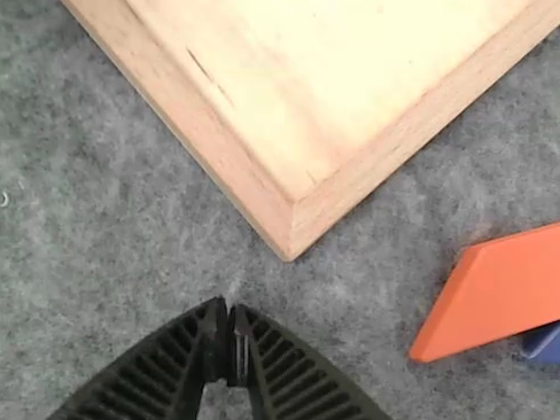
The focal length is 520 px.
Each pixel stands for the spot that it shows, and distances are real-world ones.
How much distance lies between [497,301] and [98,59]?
0.407ft

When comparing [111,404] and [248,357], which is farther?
[248,357]

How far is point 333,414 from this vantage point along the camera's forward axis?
8.9cm

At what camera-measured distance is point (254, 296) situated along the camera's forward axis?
0.452 ft

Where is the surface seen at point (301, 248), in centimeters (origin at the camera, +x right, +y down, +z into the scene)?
(0.5, 1.0, 13.2)

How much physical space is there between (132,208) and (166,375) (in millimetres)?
50

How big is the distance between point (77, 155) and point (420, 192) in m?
0.09

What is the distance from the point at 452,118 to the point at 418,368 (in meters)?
0.07

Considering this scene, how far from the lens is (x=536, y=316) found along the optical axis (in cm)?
14.8

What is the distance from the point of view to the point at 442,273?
15.0 cm

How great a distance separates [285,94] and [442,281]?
0.07 m

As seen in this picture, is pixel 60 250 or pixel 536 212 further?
pixel 536 212

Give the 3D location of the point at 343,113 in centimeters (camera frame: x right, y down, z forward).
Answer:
(1.7, -2.7, 14.6)

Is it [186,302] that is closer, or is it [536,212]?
[186,302]

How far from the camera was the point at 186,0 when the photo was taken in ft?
0.46

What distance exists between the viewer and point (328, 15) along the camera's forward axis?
0.15 m

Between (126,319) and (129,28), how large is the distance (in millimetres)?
73

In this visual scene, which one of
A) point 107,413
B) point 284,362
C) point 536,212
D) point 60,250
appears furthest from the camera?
point 536,212

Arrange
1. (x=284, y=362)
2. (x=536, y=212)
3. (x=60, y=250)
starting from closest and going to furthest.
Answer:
1. (x=284, y=362)
2. (x=60, y=250)
3. (x=536, y=212)

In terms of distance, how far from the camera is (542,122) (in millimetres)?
163

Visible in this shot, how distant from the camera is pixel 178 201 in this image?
0.14m

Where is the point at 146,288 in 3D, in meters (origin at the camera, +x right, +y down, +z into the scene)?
(-0.034, 0.020, 0.132)

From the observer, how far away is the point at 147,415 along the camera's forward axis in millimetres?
87
